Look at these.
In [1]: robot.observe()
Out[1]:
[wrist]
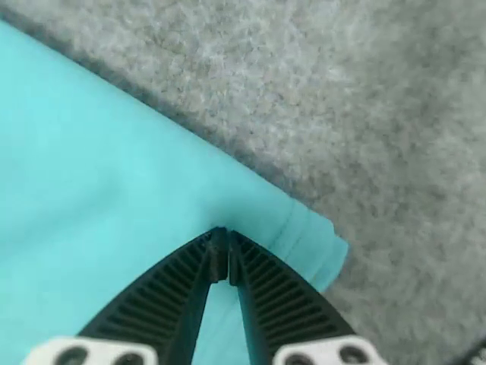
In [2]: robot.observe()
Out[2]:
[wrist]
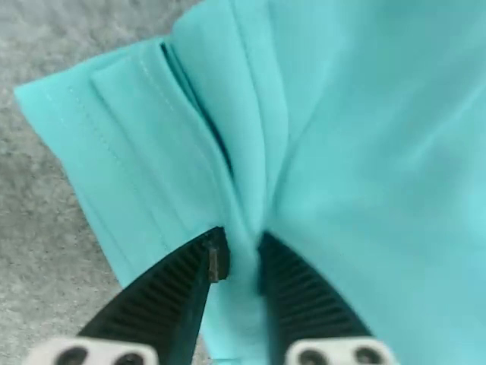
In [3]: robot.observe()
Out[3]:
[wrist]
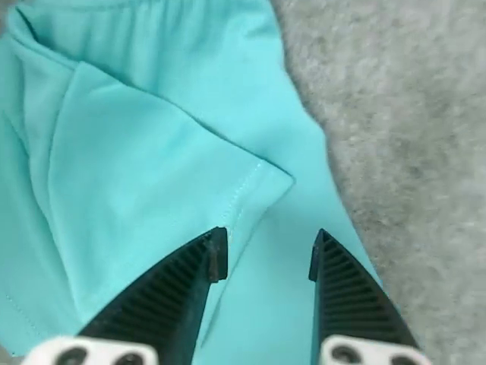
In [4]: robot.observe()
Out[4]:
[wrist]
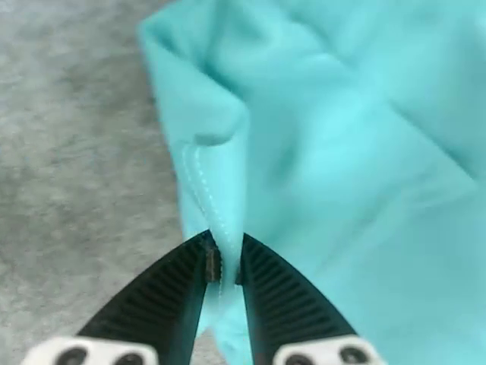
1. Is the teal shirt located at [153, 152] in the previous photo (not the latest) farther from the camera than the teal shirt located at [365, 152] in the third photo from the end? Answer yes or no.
yes
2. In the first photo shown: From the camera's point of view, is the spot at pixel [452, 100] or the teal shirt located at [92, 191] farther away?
spot at pixel [452, 100]
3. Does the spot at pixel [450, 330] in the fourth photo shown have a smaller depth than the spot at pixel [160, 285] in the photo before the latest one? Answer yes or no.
no
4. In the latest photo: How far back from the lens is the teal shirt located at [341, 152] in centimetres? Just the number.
14
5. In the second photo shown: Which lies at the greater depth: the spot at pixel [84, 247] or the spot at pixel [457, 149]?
spot at pixel [84, 247]
